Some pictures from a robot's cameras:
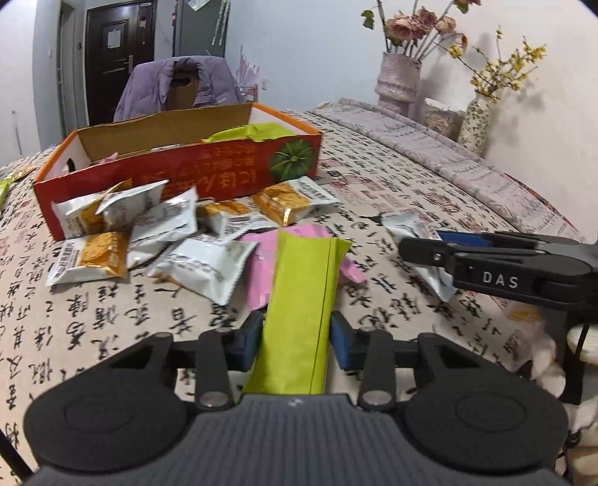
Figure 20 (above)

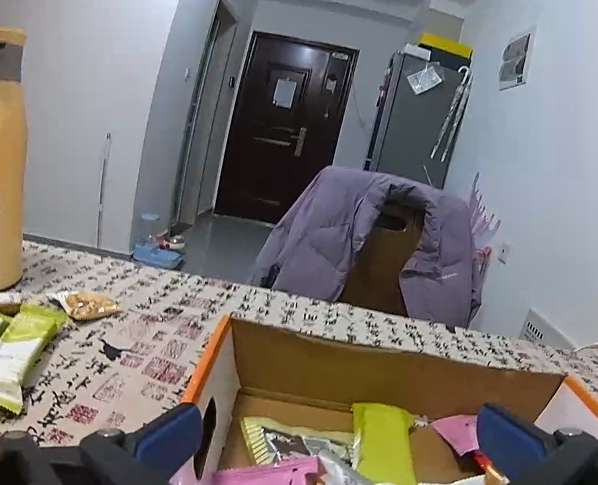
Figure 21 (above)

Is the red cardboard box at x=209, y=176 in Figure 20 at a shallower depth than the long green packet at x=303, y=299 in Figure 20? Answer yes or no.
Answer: No
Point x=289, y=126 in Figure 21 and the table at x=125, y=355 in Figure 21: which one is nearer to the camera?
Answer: The table at x=125, y=355 in Figure 21
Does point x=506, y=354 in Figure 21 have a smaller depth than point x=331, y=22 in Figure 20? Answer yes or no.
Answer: Yes
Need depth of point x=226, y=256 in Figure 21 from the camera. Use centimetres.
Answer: 335.1 cm
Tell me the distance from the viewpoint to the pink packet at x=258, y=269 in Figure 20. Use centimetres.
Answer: 19.2 cm
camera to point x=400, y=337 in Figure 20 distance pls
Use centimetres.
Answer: 18.2 cm
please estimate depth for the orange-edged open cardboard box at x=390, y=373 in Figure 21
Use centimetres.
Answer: 35.0 cm
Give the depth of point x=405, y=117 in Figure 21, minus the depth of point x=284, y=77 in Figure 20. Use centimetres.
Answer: 138.0 cm
